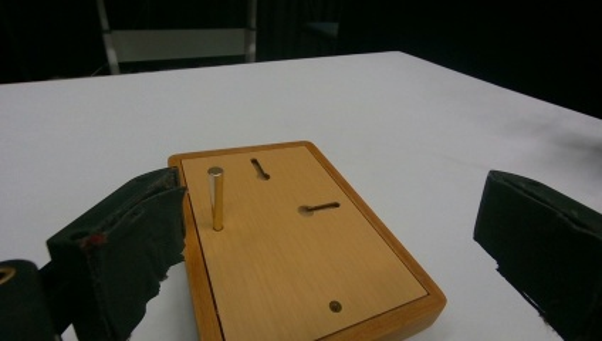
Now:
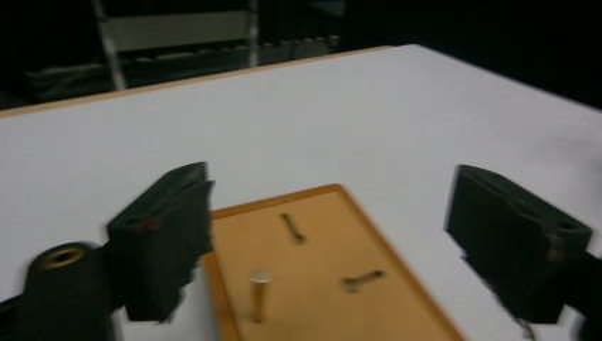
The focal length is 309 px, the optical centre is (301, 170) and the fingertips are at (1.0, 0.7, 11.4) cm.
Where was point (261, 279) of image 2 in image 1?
[216, 174]
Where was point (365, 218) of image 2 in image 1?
[330, 165]
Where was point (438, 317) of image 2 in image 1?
[387, 237]
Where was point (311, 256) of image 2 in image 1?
[274, 189]
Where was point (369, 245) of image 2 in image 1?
[332, 184]
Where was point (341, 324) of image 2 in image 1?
[294, 237]
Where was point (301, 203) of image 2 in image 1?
[271, 152]
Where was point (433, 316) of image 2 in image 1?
[383, 236]
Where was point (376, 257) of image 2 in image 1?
[337, 193]
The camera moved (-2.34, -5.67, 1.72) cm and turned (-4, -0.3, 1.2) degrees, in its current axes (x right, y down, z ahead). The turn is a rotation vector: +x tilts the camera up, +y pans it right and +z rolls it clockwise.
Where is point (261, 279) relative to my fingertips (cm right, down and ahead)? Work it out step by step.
In image 1: (216, 174)
Lens distortion: small
Without the rotation = (216, 174) rotated by (4, 0.3, -1.2) degrees = (218, 154)
Shift in y = 154 − 279 = -125 px
Pixels from centre = 154 − 170 = -16 px
Depth = (focal length × move down − pixels from centre × move ahead) ÷ shift = (309 × (-5.67) − (-16) × 1.72) ÷ (-125) = (-1752.03 − (-27.52)) ÷ (-125) = -1724.51 ÷ (-125) = 13.8 cm
Right of the camera = (x − centre x) × depth ÷ focal length = (261 − 301) × 13.8 ÷ 309 = -1.8 cm
Down from the camera = (y − centre y) × depth ÷ focal length = (279 − 170) × 13.8 ÷ 309 = 4.9 cm
Offset = (right, down, depth) − fingertips = (-1.8, 4.9, 13.8) − (1.0, 0.7, 11.4) = (-2.8, 4.2, 2.4) cm
Is that point where the fingertips would close? no
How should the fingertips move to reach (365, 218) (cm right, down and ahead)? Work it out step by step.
In image 1: (330, 165)
Lens distortion: small
Without the rotation = (330, 165) rotated by (4, 0.3, -1.2) degrees = (331, 143)
Shift in y = 143 − 218 = -75 px
Pixels from centre = 143 − 170 = -27 px
Depth = (focal length × move down − pixels from centre × move ahead) ÷ shift = (309 × (-5.67) − (-27) × 1.72) ÷ (-75) = (-1752.03 − (-46.44)) ÷ (-75) = -1705.59 ÷ (-75) = 22.7 cm
Right of the camera = (x − centre x) × depth ÷ focal length = (365 − 301) × 22.7 ÷ 309 = 4.7 cm
Down from the camera = (y − centre y) × depth ÷ focal length = (218 − 170) × 22.7 ÷ 309 = 3.5 cm
Offset = (right, down, depth) − fingertips = (4.7, 3.5, 22.7) − (1.0, 0.7, 11.4) = (3.7, 2.8, 11.3) cm
Is that point where the fingertips would close? no
